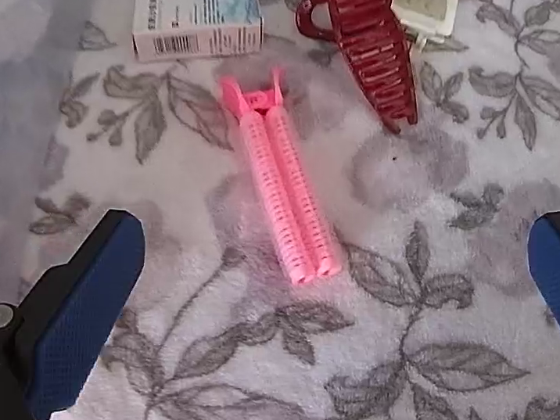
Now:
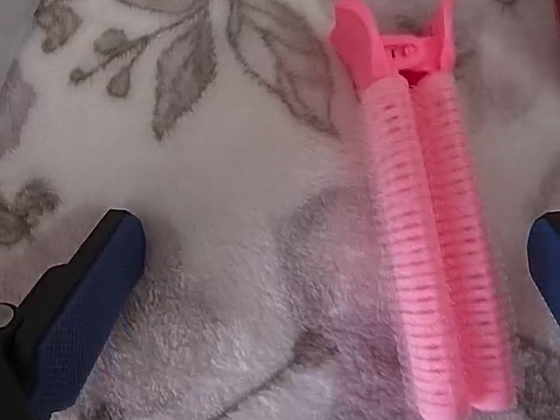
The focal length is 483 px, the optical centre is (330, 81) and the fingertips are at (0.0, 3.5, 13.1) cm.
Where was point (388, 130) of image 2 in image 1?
[251, 138]
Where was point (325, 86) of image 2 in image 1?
[223, 125]
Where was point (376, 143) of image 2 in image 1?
[247, 146]
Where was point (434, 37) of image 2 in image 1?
[271, 90]
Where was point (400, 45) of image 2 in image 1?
[254, 97]
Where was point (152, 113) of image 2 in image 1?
[135, 150]
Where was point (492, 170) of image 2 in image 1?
[320, 156]
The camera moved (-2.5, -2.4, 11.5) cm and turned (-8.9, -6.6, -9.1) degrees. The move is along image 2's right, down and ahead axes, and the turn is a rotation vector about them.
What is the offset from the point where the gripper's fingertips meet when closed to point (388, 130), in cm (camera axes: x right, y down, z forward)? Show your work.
In image 1: (251, 138)
Lens distortion: small
With the camera's turn undone = (251, 138) rotated by (8.9, 6.6, 9.1) degrees = (305, 54)
Shift in x = 305 − 388 = -83 px
Pixels from centre = 305 − 330 = -25 px
Depth = (focal length × move right − pixels from centre × move ahead) / shift = (483 × (-2.5) − (-25) × 11.5) / (-83) = (-1207.5 − (-287.5)) / (-83) = -920 / (-83) = 11.1 cm
Right of the camera = (x − centre x) × depth / focal length = (388 − 330) × 11.1 / 483 = 1.3 cm
Down from the camera = (y − centre y) × depth / focal length = (130 − 81) × 11.1 / 483 = 1.1 cm
Offset = (right, down, depth) − fingertips = (1.3, 1.1, 11.1) − (0.0, 3.5, 13.1) = (1.3, -2.4, -2.0) cm
Between the fingers? no
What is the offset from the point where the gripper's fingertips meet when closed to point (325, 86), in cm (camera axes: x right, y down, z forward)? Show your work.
In image 1: (223, 125)
Lens distortion: small
With the camera's turn undone = (223, 125) rotated by (8.9, 6.6, 9.1) degrees = (280, 37)
Shift in y = 37 − 86 = -49 px
Pixels from centre = 37 − 81 = -44 px
Depth = (focal length × move down − pixels from centre × move ahead) / shift = (483 × (-2.4) − (-44) × 11.5) / (-49) = (-1159.2 − (-506)) / (-49) = -653.2 / (-49) = 13.3 cm
Right of the camera = (x − centre x) × depth / focal length = (325 − 330) × 13.3 / 483 = -0.1 cm
Down from the camera = (y − centre y) × depth / focal length = (86 − 81) × 13.3 / 483 = 0.1 cm
Offset = (right, down, depth) − fingertips = (-0.1, 0.1, 13.3) − (0.0, 3.5, 13.1) = (-0.1, -3.4, 0.2) cm
Between the fingers? no
